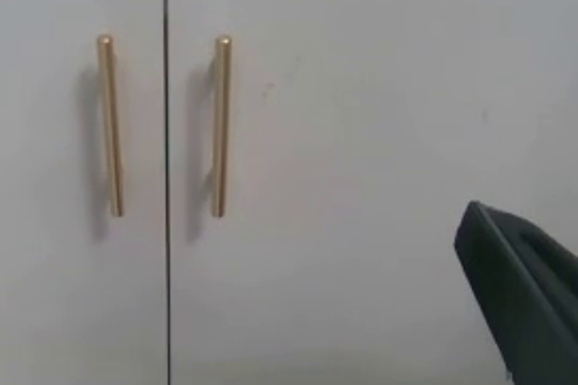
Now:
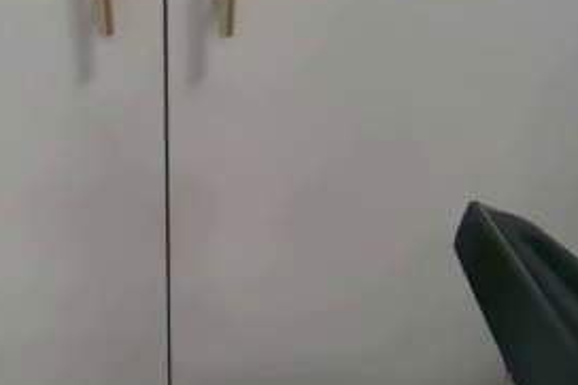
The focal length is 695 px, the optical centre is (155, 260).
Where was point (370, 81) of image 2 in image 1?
[342, 239]
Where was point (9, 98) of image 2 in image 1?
[32, 251]
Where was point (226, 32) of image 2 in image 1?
[218, 212]
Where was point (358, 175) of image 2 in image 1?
[333, 307]
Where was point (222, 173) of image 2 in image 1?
[215, 306]
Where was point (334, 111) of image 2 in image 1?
[311, 261]
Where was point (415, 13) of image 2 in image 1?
[378, 190]
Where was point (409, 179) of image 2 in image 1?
[377, 311]
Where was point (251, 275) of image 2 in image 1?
[242, 382]
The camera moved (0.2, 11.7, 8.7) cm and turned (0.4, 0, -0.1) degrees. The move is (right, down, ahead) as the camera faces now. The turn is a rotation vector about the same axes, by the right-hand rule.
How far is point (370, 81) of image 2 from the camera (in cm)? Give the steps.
Match in image 1: (342, 239)
Lens distortion: small
Without the rotation = (342, 239) rotated by (-0.4, 0, 0.1) degrees = (342, 244)
Parallax in y = 244 - 81 = 163 px
Pixels from centre = 244 - 260 = -16 px
Depth = (focal length · move down - pixels from centre · move ahead) / parallax = (695 · 11.7 - (-16) · 8.7) / 163 = (8131.5 - (-139.2)) / 163 = 8270.7 / 163 = 50.7 cm
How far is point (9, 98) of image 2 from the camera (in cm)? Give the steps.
Match in image 1: (32, 251)
Lens distortion: small
Without the rotation = (32, 251) rotated by (-0.4, 0, 0.1) degrees = (32, 256)
Parallax in y = 256 - 98 = 158 px
Pixels from centre = 256 - 260 = -4 px
Depth = (focal length · move down - pixels from centre · move ahead) / parallax = (695 · 11.7 - (-4) · 8.7) / 158 = (8131.5 - (-34.8)) / 158 = 8166.3 / 158 = 51.7 cm
